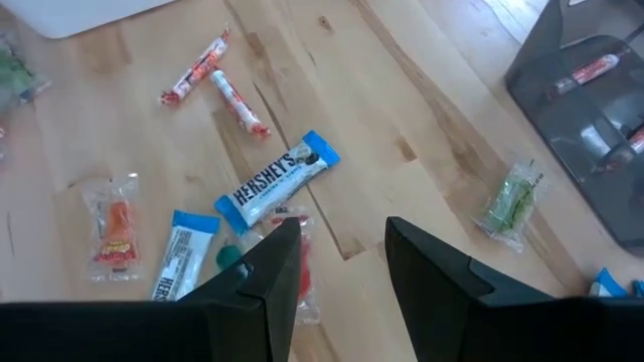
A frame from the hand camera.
If I want the fingers aimed exactly at the grey bin @ (x=594, y=111), how do I shift them without going forward?
(A) right by 16 cm, down by 2 cm (B) left by 16 cm, down by 2 cm (C) right by 16 cm, up by 2 cm (D) left by 16 cm, up by 2 cm
Answer:
C
Find the distance between the grey bin @ (x=594, y=111) and the camera.
(A) 44 cm (B) 95 cm (C) 21 cm (D) 10 cm
Answer:
C
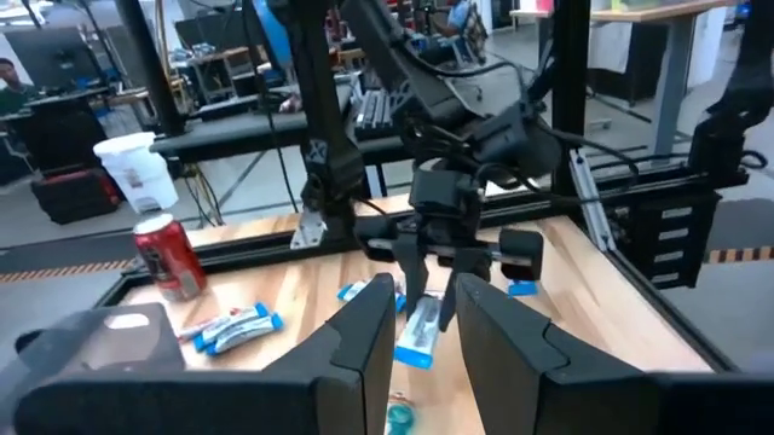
Find the distance between the held bar and the camera.
(A) 14 cm (B) 22 cm (C) 34 cm (D) 55 cm
Answer:
C
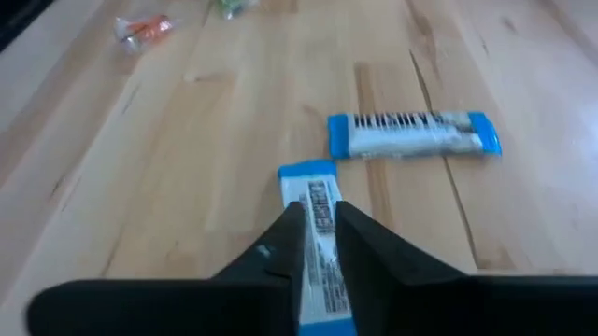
Find the distance between the bar @ (x=313, y=200) and the camera.
(A) 15 cm (B) 21 cm
Answer:
A
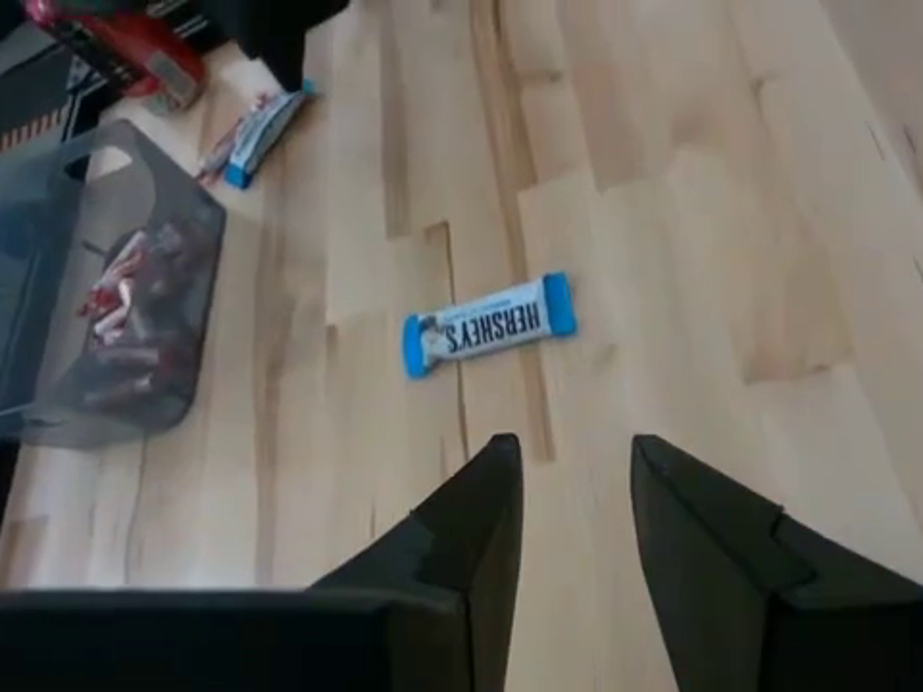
Find the distance between the blue-and-white mini bar and the camera.
(A) 107 cm (B) 47 cm (C) 71 cm (D) 31 cm
Answer:
D
